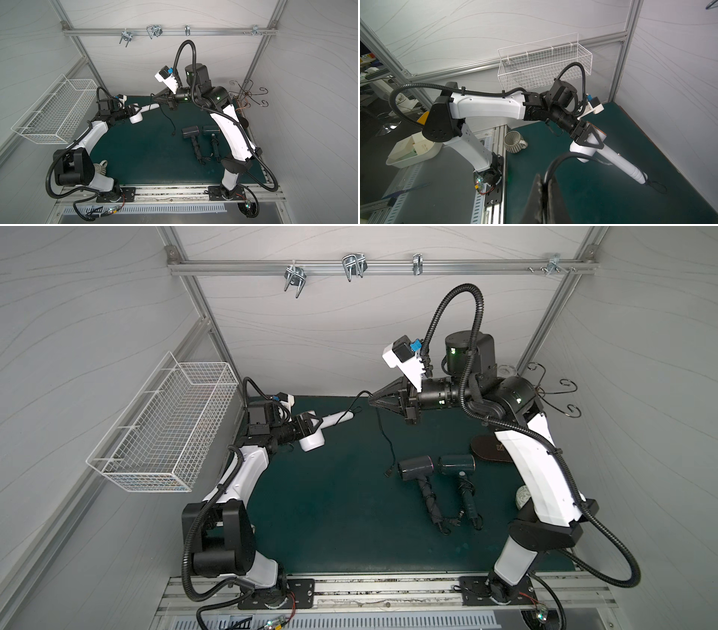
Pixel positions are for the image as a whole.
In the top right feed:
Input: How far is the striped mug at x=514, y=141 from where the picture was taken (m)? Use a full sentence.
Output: The camera is separated from the striped mug at x=514, y=141 by 0.685 meters.
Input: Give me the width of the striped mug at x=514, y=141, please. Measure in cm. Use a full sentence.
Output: The physical width of the striped mug at x=514, y=141 comes out to 10.3 centimeters.
